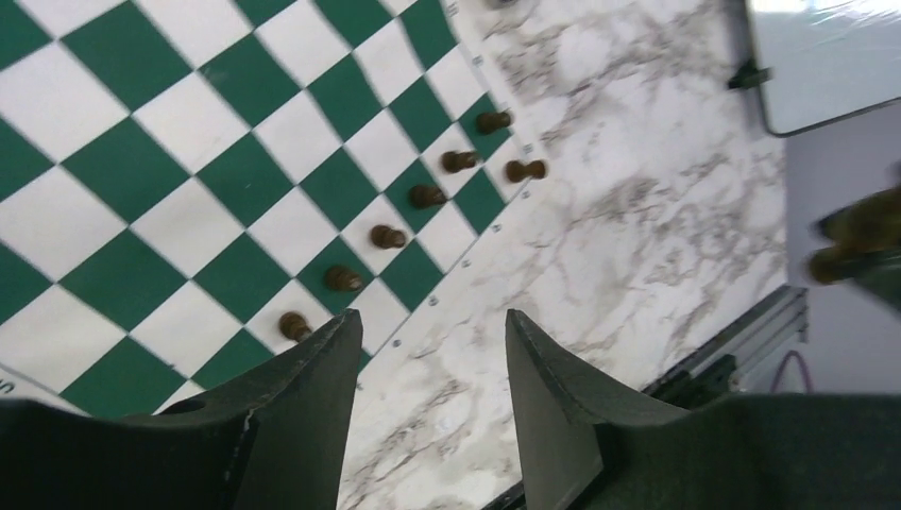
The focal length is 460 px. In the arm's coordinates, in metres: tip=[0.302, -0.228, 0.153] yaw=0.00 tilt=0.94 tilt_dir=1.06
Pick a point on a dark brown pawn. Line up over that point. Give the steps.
Dark brown pawn: pixel (389, 238)
Going straight down, the gripper lands at: (302, 275)
Offset right in the picture ≈ 0.044 m
Offset up in the picture ≈ 0.021 m
Picture right, in the arm's axes = (cos(yaw), sin(yaw)) = (cos(0.00), sin(0.00)) = (1.000, 0.000)
Picture up, in the arm's axes = (-sin(yaw), cos(yaw)) = (0.000, 1.000)
Move = offset right × picture right + offset up × picture up = 0.044 × (1.000, 0.000) + 0.021 × (0.000, 1.000) = (0.044, 0.021) m
Target = tip + move = (0.302, -0.228) + (0.044, 0.021) = (0.346, -0.207) m
Distance to move = √(0.044² + 0.021²) = 0.049 m
Lined up before moving (within 0.02 m)? 0.049 ≥ 0.02, so no
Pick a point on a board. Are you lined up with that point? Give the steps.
Board: pixel (226, 130)
Going straight down, the gripper lands at: (302, 275)
Offset right in the picture ≈ -0.038 m
Offset up in the picture ≈ 0.078 m
Picture right, in the arm's axes = (cos(yaw), sin(yaw)) = (cos(0.00), sin(0.00)) = (1.000, 0.000)
Picture up, in the arm's axes = (-sin(yaw), cos(yaw)) = (0.000, 1.000)
Move = offset right × picture right + offset up × picture up = -0.038 × (1.000, 0.000) + 0.078 × (0.000, 1.000) = (-0.038, 0.078) m
Target = tip + move = (0.302, -0.228) + (-0.038, 0.078) = (0.264, -0.150) m
Distance to move = √((-0.038)² + 0.078²) = 0.087 m
Lined up (within 0.02 m)? 0.087 ≥ 0.02, so no
